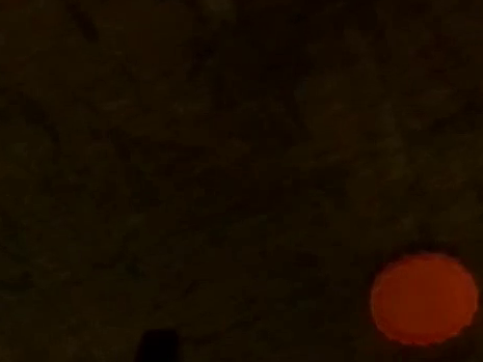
width check, the chip vs 1.5 cm: is it wider

yes

